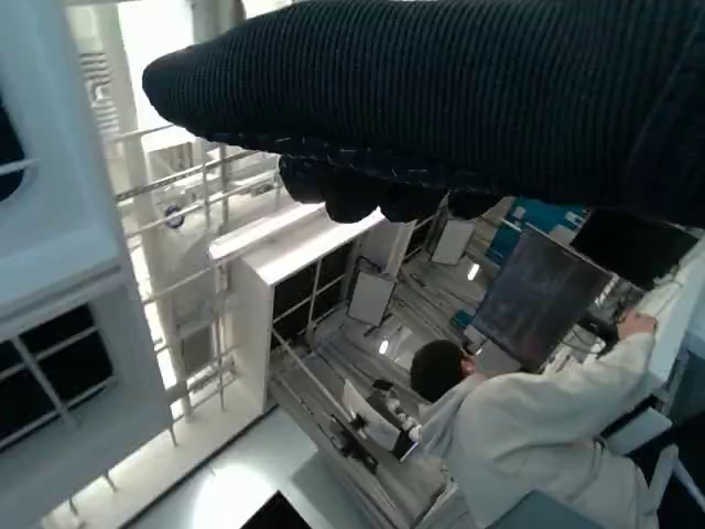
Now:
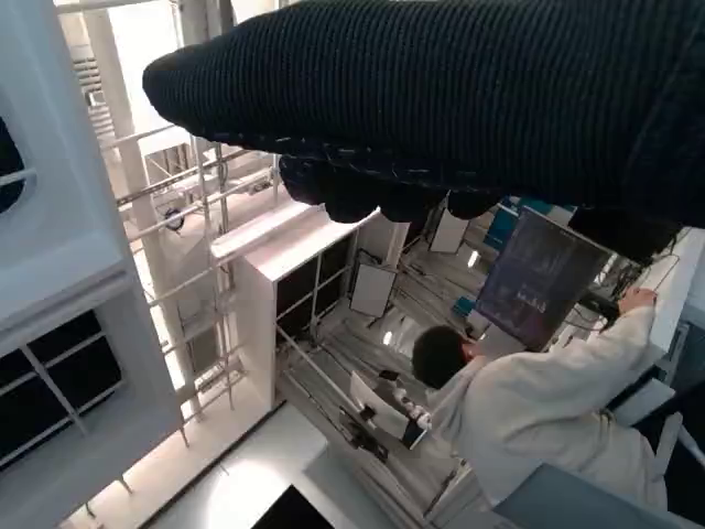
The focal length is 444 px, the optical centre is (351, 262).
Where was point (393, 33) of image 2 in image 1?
moved
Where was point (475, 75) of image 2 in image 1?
on the gripper
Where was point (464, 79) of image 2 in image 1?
on the gripper
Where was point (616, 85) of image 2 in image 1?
on the gripper
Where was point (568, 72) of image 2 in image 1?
on the gripper
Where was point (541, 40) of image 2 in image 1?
on the gripper
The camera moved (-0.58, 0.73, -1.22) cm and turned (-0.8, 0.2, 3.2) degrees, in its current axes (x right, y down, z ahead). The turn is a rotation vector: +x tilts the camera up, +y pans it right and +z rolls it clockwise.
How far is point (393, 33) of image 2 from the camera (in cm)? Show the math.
Match in image 1: it moved, so can't triangulate
Estimated depth: about 6.4 cm
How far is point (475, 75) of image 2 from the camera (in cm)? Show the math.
Match in image 1: it moves with the camera, so can't triangulate
Estimated depth: about 6.0 cm
